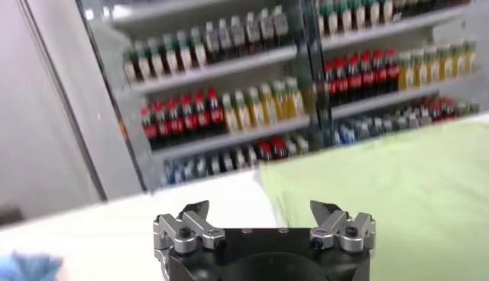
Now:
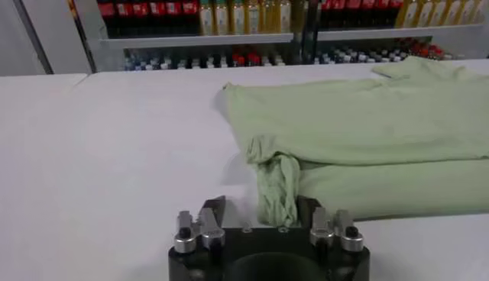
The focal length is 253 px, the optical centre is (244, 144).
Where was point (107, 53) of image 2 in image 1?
[150, 165]
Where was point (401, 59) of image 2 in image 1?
[416, 116]
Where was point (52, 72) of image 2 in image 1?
[102, 189]
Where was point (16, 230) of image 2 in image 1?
out of view
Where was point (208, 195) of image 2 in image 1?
hidden
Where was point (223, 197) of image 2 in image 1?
hidden
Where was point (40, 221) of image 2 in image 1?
out of view
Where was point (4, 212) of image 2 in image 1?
out of view
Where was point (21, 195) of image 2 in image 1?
out of view
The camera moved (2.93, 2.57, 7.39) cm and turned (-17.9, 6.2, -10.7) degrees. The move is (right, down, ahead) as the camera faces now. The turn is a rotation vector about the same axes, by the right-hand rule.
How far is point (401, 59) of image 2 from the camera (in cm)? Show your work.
In image 1: (416, 116)
Lens distortion: small
Without the rotation = (416, 116) rotated by (17.9, -6.2, 10.7) degrees = (397, 67)
Shift in y = 67 - 59 = 8 px, too small to triangulate
Depth by eye ≈ 134.7 cm
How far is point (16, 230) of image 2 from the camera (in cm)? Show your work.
In image 1: out of view, so can't triangulate
Depth by eye ≈ 22.0 cm
